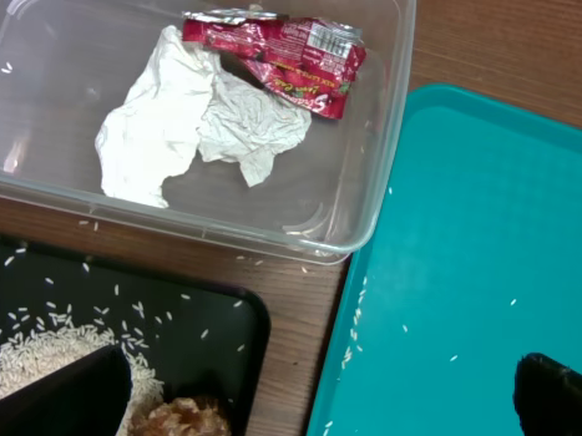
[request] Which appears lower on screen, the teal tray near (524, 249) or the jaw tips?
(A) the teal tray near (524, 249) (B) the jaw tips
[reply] B
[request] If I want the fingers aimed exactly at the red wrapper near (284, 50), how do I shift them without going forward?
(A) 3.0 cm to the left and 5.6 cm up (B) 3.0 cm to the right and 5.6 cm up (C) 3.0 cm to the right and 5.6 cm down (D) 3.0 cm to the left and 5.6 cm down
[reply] A
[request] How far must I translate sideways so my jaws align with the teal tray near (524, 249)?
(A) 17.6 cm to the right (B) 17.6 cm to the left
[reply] A
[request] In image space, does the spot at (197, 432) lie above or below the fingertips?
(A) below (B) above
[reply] A
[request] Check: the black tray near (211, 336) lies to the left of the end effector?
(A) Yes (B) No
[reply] A
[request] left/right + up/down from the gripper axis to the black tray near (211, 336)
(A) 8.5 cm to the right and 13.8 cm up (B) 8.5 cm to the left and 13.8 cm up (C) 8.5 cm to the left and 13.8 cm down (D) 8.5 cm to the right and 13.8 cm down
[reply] C
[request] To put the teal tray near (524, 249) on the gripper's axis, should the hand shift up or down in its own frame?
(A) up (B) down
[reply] B
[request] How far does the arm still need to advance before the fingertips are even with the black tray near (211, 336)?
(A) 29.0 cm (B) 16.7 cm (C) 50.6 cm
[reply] B
